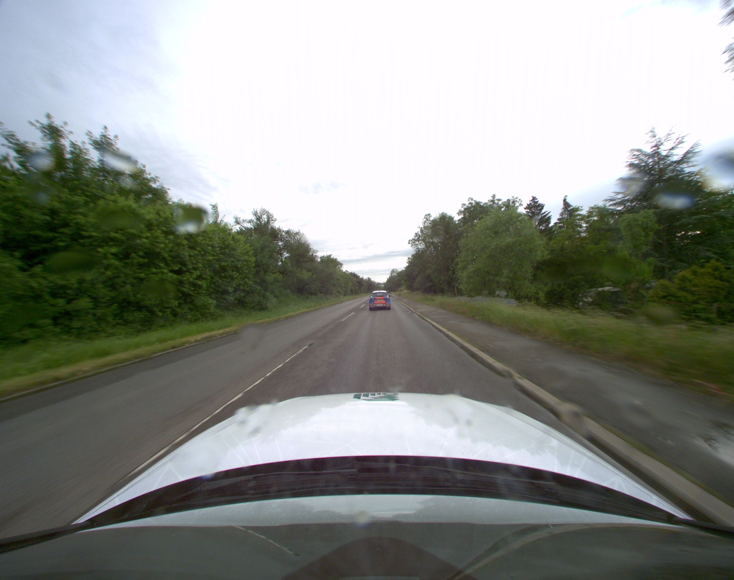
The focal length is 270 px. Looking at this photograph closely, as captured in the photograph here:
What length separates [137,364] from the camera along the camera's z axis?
22.9 ft

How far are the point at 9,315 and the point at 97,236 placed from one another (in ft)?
15.4

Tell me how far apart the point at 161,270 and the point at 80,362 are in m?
6.43

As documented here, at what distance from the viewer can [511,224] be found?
17.1 m

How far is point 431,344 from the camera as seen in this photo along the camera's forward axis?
7.59 meters

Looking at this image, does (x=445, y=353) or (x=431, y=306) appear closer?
(x=445, y=353)

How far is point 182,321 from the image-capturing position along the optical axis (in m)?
13.9

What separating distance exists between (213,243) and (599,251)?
28077 mm

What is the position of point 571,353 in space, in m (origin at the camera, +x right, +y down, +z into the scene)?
(4.13, 1.33, 5.69)

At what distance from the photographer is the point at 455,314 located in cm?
1445

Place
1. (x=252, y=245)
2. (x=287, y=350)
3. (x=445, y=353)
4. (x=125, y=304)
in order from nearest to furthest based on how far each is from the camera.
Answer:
(x=445, y=353), (x=287, y=350), (x=125, y=304), (x=252, y=245)

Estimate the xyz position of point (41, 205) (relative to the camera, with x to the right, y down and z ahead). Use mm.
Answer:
(-14655, -3610, 12176)

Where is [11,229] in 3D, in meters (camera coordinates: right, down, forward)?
(-13.74, -2.22, 10.46)

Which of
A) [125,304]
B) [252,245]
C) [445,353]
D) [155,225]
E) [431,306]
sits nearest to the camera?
[445,353]

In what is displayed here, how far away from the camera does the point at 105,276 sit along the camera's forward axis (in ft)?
34.3

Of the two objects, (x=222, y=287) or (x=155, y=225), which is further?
(x=222, y=287)

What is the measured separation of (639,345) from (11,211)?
20528mm

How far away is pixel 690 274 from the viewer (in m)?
15.8

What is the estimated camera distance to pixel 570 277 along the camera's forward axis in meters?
16.5

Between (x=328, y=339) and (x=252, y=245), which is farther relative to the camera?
(x=252, y=245)

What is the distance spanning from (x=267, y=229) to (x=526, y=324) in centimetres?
2632

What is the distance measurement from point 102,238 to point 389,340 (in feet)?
51.9

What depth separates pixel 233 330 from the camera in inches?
479
